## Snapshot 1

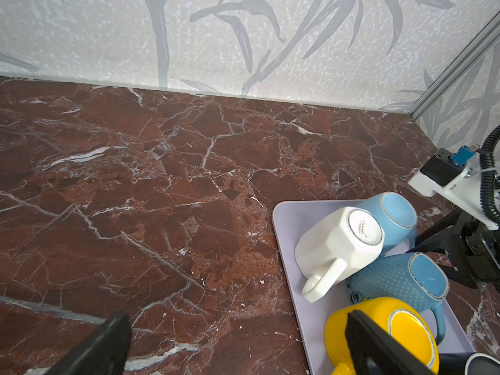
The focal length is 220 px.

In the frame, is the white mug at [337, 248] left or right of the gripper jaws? right
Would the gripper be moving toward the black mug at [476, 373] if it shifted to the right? yes
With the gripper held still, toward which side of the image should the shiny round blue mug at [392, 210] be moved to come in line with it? left
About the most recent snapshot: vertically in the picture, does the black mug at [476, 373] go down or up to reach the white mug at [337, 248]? up
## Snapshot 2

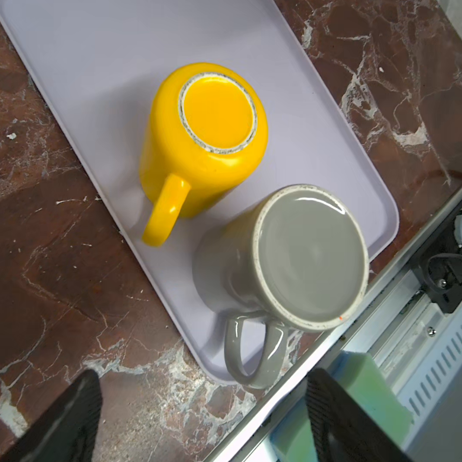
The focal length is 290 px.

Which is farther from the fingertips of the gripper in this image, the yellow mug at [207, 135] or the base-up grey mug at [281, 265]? yellow mug
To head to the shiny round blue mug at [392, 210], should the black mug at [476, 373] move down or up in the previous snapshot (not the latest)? up
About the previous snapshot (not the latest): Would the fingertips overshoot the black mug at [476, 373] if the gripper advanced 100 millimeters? yes
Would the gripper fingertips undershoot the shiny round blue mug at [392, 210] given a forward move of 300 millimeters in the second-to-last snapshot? no
